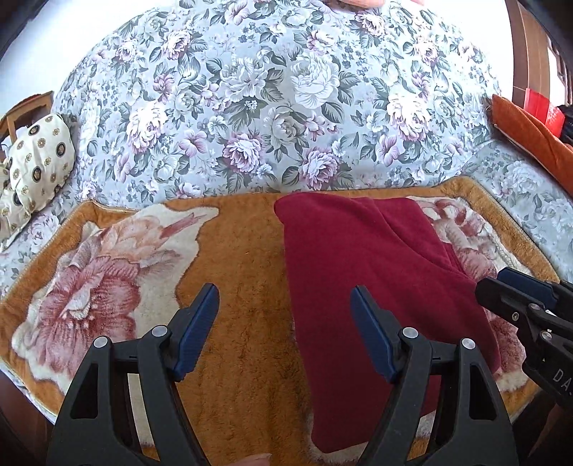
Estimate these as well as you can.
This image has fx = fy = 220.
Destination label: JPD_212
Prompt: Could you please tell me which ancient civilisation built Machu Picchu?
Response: The Inca civilisation

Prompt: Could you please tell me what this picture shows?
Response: It shows a dark red piece of fabric lying on a brown floral plush blanket, in front of a backrest covered in grey floral fabric, with black gripper fingers in the foreground.

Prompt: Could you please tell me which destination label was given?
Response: The destination label is JPD_212.

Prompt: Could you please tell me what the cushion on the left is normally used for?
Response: It is normally used for resting or leaning against comfortably.

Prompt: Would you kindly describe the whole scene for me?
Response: A piece of furniture is draped with grey floral fabric along the back and a brown plush blanket with large flowers on the seat. A dark red cloth item lies on the blanket, and a spotted cushion sits at the left side. Black gripper parts reach in from the bottom and right edges of the view.

Prompt: How far back from the lens is the grey floral cover @ (x=279, y=108)?
Response: 15 inches

